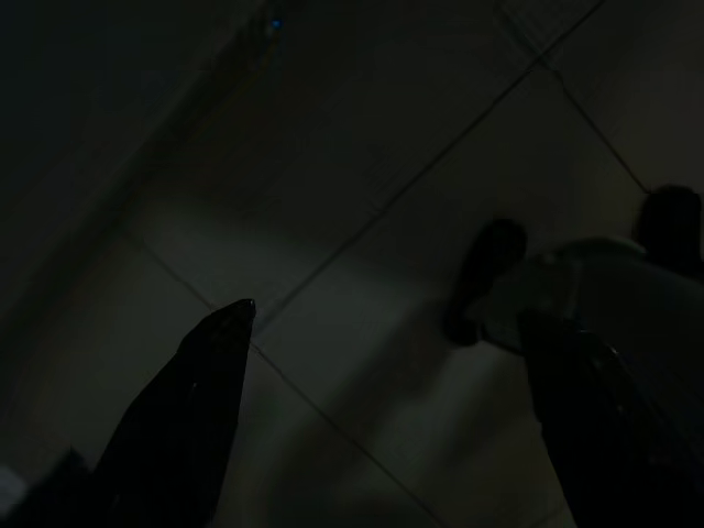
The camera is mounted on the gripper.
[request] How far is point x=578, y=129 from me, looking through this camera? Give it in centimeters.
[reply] 57.0 cm.
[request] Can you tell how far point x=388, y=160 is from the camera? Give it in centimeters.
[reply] 58.1 cm.
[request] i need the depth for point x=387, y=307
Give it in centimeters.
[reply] 62.8 cm.
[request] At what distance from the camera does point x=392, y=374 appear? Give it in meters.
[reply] 0.649 m.
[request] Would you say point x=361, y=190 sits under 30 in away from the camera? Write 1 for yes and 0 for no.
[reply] 1
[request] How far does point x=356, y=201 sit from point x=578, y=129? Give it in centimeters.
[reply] 30.2 cm.
